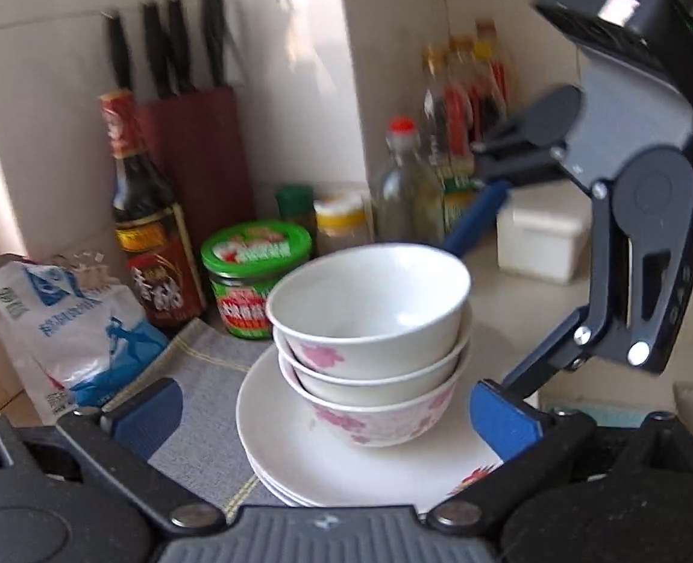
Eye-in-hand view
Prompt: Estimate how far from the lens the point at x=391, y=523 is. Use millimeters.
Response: about 54 millimeters

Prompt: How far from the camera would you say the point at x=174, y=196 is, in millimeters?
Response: about 389 millimeters

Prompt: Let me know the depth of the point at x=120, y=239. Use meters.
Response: about 0.376 meters

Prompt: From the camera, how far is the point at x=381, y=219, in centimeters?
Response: about 39.8 centimeters

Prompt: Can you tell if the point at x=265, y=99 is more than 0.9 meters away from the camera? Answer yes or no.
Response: no

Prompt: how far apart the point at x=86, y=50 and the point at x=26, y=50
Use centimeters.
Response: about 7.5 centimeters

